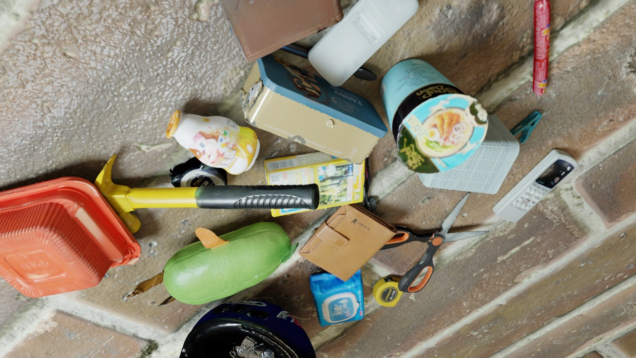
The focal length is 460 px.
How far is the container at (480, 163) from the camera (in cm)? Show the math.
Edges: (425, 186), (502, 122)
Physical size ≈ 14.0 cm
Apparent size = sqrt((502 - 425)^2 + (186 - 122)^2) = 100 px
Depth = focal length * physical size / apparent size = 460 * 14.0 / 100 = 64.4 cm
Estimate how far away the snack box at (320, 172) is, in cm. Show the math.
Edges: (266, 184), (365, 168)
Physical size ≈ 14.4 cm
Apparent size = sqrt((365 - 266)^2 + (184 - 168)^2) = 100 px
Depth = focal length * physical size / apparent size = 460 * 14.4 / 100 = 66.2 cm
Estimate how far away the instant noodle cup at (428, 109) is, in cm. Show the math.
Edges: (420, 59), (420, 173)
Physical size ≈ 14.0 cm
Apparent size = 173 - 59 = 114 px
Depth = focal length * physical size / apparent size = 460 * 14.0 / 114 = 56.5 cm
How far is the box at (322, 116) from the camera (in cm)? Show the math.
Edges: (244, 82), (377, 143)
Physical size ≈ 17.7 cm
Apparent size = sqrt((377 - 244)^2 + (143 - 82)^2) = 146 px
Depth = focal length * physical size / apparent size = 460 * 17.7 / 146 = 55.8 cm
